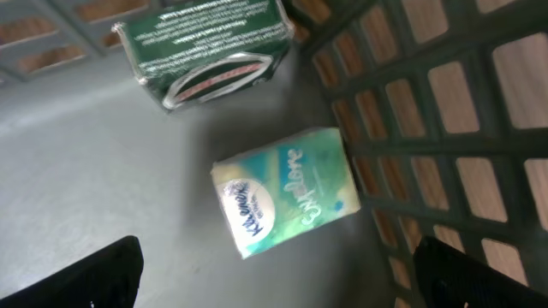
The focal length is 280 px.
Question: To avoid the dark green packet, does the gripper go right or left?
Answer: right

Question: is the Kleenex tissue pack close enough for the fingertips if they can only reach 0.03 m? (yes/no)
Answer: no

Question: To get to the dark green packet, what vertical direction in the photo does the Kleenex tissue pack need to move in?
Answer: up

